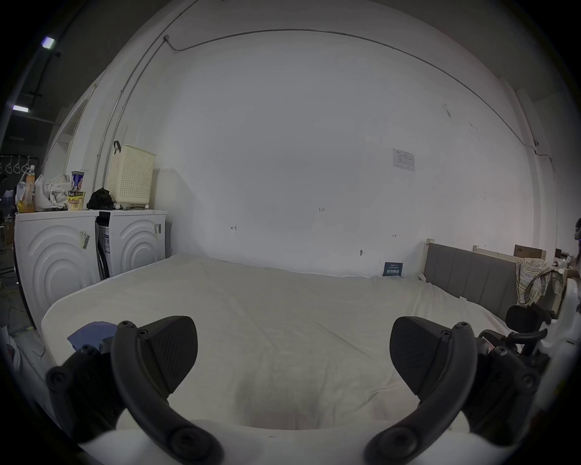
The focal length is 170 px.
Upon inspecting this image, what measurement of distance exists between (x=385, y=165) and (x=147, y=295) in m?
1.695

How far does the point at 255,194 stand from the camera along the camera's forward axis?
1.247m

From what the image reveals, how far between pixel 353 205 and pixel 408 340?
1.248 m

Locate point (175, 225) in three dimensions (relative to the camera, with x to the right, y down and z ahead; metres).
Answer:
(-1.027, -0.066, 1.306)

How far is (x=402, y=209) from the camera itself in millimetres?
1193

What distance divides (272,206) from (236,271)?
53.0 cm

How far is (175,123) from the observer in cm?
123.2

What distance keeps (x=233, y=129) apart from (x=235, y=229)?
2.763ft

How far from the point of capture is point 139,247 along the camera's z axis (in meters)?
0.890

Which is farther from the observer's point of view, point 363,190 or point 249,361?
point 363,190

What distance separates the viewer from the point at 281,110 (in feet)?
3.876

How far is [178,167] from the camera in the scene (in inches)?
49.86

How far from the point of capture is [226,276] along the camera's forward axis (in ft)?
3.002

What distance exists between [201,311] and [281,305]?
32.3 centimetres

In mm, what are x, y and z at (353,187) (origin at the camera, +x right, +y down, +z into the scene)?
(468, -338, 1204)

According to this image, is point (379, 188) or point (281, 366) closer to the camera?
point (281, 366)

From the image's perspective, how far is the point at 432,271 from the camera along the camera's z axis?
100.0cm

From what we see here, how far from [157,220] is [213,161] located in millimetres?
653

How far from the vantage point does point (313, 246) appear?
4.100 feet

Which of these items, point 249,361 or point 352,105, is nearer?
point 249,361

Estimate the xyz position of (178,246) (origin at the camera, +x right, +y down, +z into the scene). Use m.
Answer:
(-0.997, 0.116, 1.316)
